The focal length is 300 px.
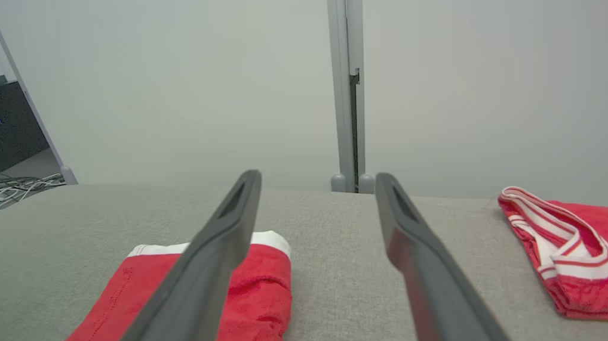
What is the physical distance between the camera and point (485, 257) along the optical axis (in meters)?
0.296

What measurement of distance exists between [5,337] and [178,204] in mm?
239

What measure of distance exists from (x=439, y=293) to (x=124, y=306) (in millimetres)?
252

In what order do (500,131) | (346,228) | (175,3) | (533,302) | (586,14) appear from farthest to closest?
1. (175,3)
2. (500,131)
3. (586,14)
4. (346,228)
5. (533,302)

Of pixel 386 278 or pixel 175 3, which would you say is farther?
pixel 175 3

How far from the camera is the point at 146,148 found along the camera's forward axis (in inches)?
35.48

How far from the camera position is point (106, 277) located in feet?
1.097

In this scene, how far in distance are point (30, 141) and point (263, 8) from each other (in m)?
2.169

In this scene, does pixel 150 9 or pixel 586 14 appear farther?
pixel 150 9

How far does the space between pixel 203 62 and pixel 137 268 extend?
22.50 inches

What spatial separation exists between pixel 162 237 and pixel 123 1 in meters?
0.626

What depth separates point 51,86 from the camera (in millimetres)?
899

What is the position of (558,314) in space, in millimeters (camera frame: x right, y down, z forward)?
(213, 122, 230)

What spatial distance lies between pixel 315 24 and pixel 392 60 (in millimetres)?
176

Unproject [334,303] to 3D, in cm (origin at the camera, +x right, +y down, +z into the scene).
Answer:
(2.8, 12.1, 26.8)

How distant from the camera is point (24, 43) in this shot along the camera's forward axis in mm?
851

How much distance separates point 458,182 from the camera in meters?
0.666

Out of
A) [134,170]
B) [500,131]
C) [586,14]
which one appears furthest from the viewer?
[134,170]

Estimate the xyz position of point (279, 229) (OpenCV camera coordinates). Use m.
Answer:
(-0.032, 0.074, 0.374)

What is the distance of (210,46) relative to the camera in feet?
2.238

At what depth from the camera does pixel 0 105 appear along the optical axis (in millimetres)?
1758

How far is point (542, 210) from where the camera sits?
0.303m

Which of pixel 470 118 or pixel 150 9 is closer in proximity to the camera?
pixel 470 118
